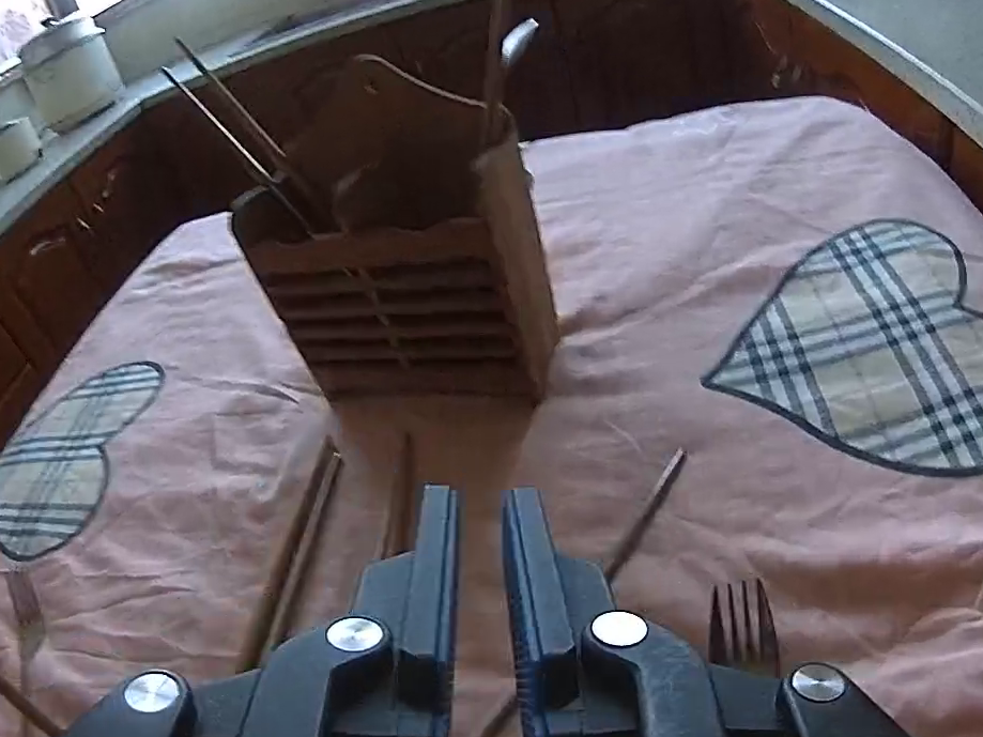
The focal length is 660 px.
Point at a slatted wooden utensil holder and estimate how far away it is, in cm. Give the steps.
Location: (393, 307)
Endpoints: (352, 61), (418, 393)
Size in the image = sqrt((418 - 352)**2 + (393 - 61)**2) = 338 px
Physical size ~ 18.0 cm
Depth = focal length * physical size / size in the image = 660 * 18.0 / 338 = 35.1 cm
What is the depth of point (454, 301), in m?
0.311
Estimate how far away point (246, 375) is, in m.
0.427
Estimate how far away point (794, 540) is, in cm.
23.1
